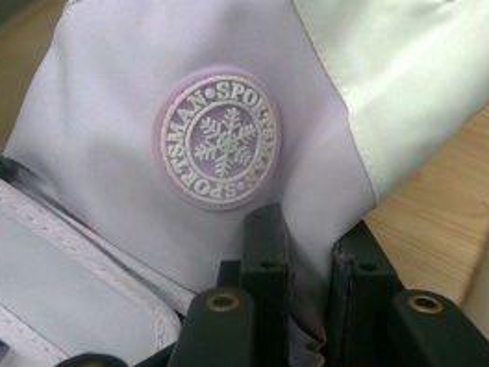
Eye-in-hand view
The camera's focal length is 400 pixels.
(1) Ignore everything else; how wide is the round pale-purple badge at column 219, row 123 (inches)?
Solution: 1.0 inches
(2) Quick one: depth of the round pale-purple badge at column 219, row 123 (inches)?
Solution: 3.3 inches
